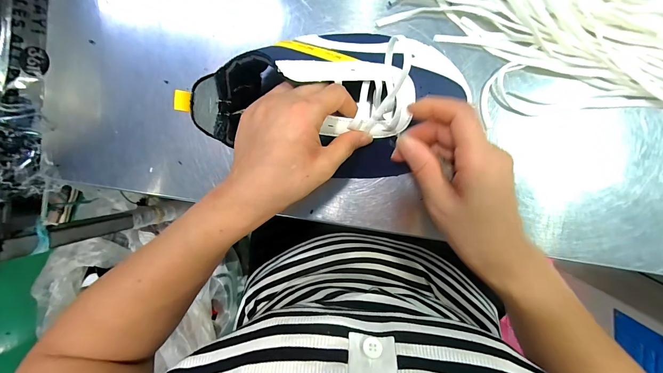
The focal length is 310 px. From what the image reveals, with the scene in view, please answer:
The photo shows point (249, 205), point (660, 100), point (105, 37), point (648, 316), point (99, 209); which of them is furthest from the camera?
point (99, 209)

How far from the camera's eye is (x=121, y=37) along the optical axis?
1.162 ft

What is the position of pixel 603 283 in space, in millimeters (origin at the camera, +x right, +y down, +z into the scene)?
(701, 250, 786)

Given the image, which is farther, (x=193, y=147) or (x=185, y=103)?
(x=193, y=147)

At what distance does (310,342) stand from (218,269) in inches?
26.28

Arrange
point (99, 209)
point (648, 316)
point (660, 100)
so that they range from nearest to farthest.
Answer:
point (660, 100)
point (648, 316)
point (99, 209)

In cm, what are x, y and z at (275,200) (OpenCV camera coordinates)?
(-4.2, 1.1, 23.1)

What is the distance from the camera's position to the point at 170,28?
13.65 inches

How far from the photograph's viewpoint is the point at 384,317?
0.653 feet

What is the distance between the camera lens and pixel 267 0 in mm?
331

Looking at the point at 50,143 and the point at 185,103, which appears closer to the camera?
the point at 185,103

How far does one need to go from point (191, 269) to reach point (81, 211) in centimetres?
77.5

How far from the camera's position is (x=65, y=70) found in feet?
1.22

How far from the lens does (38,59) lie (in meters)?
0.37

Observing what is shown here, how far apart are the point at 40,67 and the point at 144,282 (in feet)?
1.08

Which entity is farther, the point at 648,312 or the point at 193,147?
the point at 648,312

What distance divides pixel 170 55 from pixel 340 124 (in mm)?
229

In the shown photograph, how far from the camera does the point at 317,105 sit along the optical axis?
23.0 centimetres

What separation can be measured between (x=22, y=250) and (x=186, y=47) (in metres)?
0.39

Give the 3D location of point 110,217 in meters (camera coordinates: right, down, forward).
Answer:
(-0.415, 0.058, 0.573)

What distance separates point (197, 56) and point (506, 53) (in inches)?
12.78

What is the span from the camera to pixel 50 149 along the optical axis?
1.243 ft

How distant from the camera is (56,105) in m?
0.37
